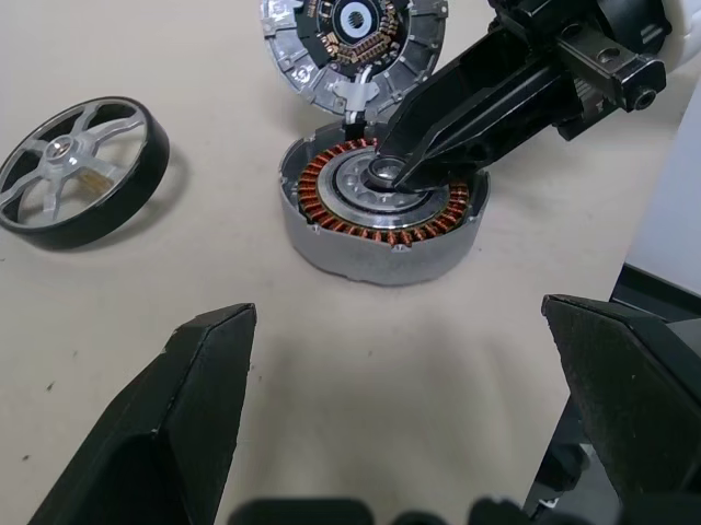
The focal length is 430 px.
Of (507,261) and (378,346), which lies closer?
(378,346)

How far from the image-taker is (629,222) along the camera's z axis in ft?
0.690

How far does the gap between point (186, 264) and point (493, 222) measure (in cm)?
14.1

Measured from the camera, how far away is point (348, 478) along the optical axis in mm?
132

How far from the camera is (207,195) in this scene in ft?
0.689

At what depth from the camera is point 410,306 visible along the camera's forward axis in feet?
0.566

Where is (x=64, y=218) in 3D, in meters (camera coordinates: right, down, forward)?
(-0.122, -0.021, 0.183)

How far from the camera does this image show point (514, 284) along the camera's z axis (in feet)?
0.598

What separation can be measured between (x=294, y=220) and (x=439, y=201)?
0.199ft

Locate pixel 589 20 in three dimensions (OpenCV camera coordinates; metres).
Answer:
(0.078, -0.081, 0.139)

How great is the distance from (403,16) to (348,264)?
124 mm

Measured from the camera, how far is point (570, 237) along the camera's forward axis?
0.201 meters

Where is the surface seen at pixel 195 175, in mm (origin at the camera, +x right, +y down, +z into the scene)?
(-79, -47, 219)

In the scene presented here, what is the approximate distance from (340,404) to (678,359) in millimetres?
102

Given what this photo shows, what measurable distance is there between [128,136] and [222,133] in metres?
0.048

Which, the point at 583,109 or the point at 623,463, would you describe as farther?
the point at 583,109

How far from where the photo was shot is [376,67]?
207 mm

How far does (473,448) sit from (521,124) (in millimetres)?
115

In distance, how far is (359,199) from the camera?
18.1 cm

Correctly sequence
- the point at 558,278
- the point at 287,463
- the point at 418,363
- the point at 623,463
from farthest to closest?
the point at 558,278
the point at 418,363
the point at 287,463
the point at 623,463

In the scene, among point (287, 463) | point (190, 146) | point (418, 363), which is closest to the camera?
point (287, 463)

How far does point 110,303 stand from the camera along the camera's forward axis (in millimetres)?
169

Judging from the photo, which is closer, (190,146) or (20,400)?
(20,400)
